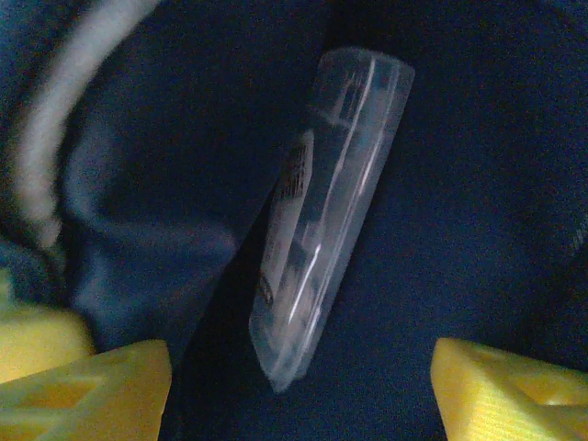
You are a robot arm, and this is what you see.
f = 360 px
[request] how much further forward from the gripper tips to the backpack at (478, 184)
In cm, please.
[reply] 4.1
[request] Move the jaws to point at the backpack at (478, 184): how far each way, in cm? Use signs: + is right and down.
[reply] 5.7, -3.3
